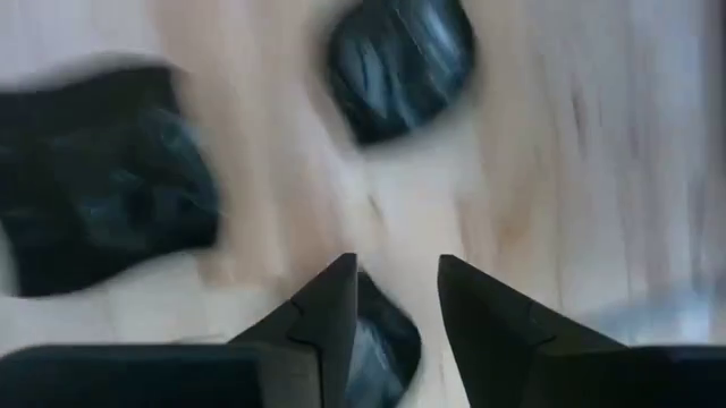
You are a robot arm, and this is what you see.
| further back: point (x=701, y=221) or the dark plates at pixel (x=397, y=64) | point (x=701, y=221) |
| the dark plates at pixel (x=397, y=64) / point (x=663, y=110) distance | 21.8 cm |
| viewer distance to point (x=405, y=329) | 20.6 cm |
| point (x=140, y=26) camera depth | 17.9 cm |
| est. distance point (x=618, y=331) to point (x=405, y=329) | 18.1 cm |
